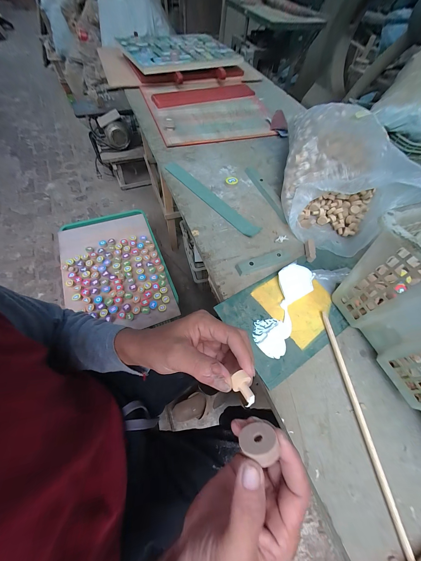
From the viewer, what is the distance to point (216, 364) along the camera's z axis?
0.601ft

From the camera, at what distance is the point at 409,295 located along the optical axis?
9.50 inches

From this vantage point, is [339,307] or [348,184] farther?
[348,184]

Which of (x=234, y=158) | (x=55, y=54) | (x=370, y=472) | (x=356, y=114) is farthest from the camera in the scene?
(x=55, y=54)

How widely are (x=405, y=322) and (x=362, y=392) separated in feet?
0.39

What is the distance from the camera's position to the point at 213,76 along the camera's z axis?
764mm

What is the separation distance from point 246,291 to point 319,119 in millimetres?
401

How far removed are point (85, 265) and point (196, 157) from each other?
0.65 m

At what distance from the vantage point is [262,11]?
1164 millimetres

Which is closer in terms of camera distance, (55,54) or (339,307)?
(339,307)

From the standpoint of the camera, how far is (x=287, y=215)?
1.400 ft

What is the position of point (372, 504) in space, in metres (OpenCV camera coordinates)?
(0.188, 0.261, 0.235)

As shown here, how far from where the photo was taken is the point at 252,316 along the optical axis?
335 mm

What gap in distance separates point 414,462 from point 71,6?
103.29 inches

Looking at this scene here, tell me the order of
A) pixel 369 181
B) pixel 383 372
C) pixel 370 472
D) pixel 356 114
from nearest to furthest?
pixel 370 472 → pixel 383 372 → pixel 369 181 → pixel 356 114

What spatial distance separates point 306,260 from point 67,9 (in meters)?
2.38

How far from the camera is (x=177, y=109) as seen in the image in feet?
2.10

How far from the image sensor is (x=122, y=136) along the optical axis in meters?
1.31

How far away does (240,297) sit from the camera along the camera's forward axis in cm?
35.1

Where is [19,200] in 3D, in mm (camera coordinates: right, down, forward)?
(-1359, -571, 1439)

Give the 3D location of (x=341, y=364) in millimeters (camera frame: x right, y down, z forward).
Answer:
(196, 126, 303)

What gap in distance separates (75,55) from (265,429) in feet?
8.59

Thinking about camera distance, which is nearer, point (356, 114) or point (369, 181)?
point (369, 181)
